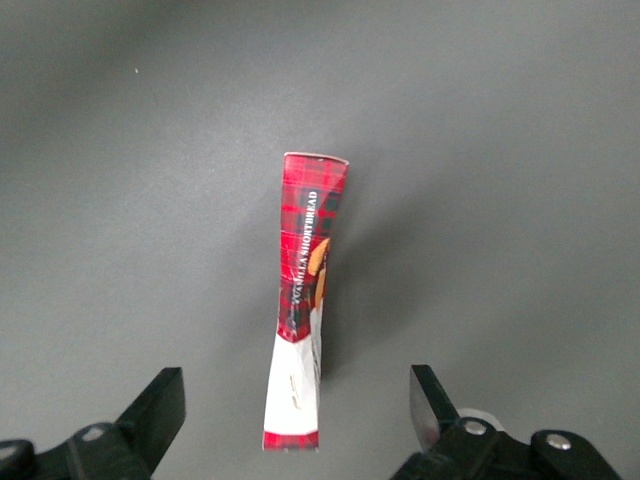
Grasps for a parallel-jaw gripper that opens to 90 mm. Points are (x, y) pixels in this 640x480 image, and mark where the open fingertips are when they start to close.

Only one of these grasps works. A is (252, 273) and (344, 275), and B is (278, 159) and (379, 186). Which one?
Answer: A

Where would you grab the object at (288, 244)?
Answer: [[264, 298], [325, 303]]

